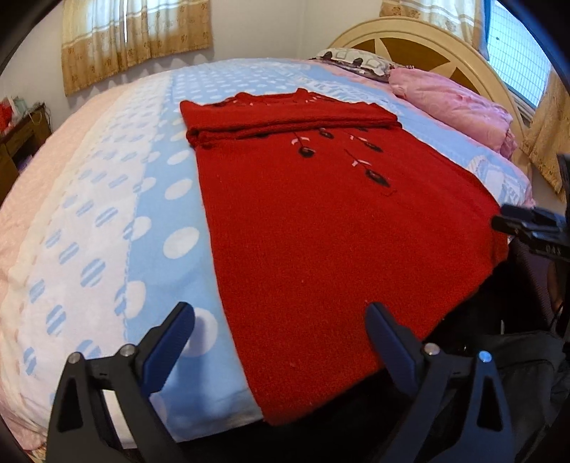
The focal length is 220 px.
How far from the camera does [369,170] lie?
0.204 meters

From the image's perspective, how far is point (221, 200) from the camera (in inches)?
6.59

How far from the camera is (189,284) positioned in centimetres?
13.0

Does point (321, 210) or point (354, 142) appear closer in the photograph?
point (321, 210)

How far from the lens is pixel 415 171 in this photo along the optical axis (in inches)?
8.39

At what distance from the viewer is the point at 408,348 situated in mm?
66

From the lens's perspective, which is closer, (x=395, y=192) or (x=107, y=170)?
(x=395, y=192)

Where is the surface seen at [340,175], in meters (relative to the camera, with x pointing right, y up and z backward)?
(0.059, 0.064, -0.195)

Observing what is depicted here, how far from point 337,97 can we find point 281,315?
0.578m

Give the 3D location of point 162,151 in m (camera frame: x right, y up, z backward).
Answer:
(-0.162, 0.128, -0.254)

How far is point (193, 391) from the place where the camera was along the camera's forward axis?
0.089 meters

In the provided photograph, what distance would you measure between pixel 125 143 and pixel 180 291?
1.096 ft

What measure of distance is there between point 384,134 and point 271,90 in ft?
1.071

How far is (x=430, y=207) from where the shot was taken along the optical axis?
16.8 centimetres

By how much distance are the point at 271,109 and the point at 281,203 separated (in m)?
0.241

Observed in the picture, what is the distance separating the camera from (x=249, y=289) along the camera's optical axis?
4.64 inches

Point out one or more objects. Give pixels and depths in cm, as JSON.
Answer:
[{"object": "sweater", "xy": [321, 221], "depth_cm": 15.4}, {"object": "bed", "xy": [107, 199], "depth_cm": 19.0}]

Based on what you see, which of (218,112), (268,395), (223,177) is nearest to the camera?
(268,395)
